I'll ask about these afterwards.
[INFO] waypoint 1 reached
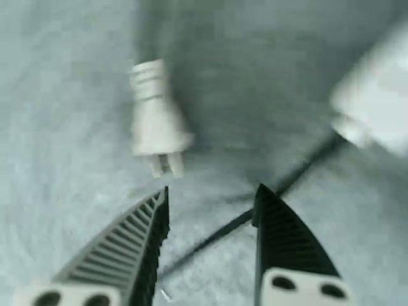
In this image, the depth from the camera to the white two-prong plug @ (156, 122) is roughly 12.5 centimeters.
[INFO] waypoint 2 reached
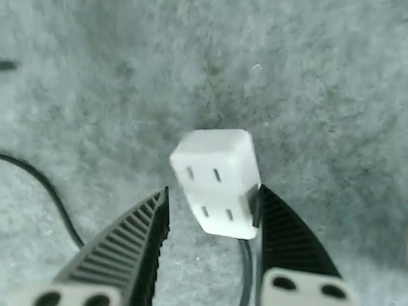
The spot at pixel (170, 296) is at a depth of 17.5 centimeters.
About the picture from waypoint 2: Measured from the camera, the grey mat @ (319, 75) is 11.5 centimeters away.
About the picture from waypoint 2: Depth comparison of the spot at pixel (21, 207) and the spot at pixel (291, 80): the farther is the spot at pixel (21, 207).
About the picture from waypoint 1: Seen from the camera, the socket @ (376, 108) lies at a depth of 10.4 centimeters.
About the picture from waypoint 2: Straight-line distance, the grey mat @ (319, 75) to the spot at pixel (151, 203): 8.3 centimeters.
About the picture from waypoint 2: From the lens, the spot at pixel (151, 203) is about 11.4 centimeters away.
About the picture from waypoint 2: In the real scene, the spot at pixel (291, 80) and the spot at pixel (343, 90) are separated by 2.1 centimeters, point to point.
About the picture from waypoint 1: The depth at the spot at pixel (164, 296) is 17.4 centimeters.
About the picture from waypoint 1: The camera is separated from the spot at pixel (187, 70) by 12.2 centimeters.
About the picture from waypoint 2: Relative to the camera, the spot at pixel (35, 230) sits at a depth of 17.1 centimeters.
